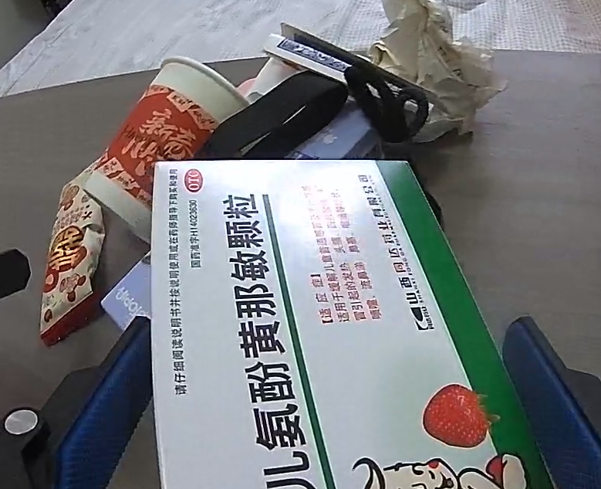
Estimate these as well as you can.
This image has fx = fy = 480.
Q: Is the white-and-green medicine box at (329, 376) or is the crumpled tissue at (429, 43) the farther one from the camera?
A: The crumpled tissue
Q: how far between the white-and-green medicine box at (329, 376) and the spot at pixel (577, 217)
A: Approx. 14.6 cm
Q: What depth would a depth sensor at the camera report for the spot at pixel (318, 395)?
A: Approx. 9.7 cm
Q: From the camera's point of view, is the spot at pixel (240, 69) or the spot at pixel (288, 248) farther away?
A: The spot at pixel (240, 69)
Q: How far off is the spot at pixel (577, 217) from whoever took this picture?
A: Approx. 18.2 cm
